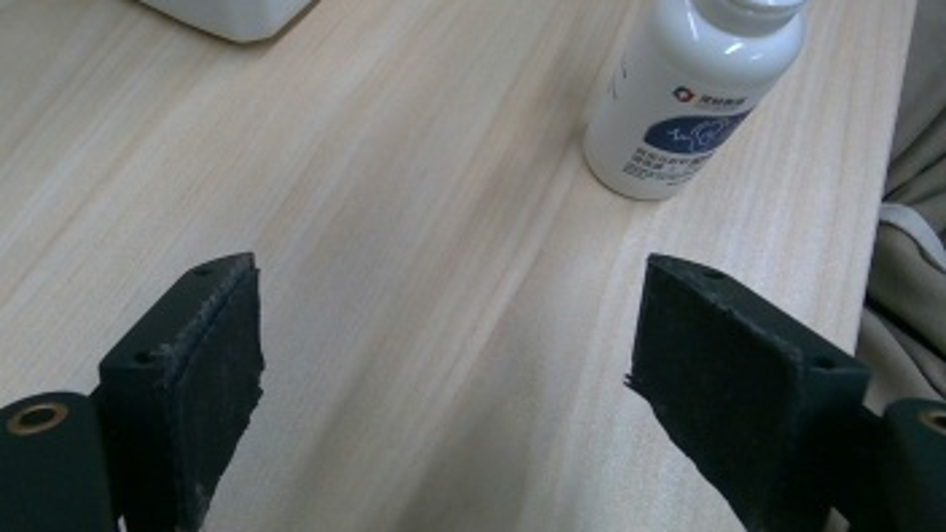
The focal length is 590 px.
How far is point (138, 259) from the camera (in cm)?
15.0
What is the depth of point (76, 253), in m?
0.15
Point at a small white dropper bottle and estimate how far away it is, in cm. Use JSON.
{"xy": [689, 79], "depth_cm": 11.6}
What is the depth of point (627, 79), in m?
0.13
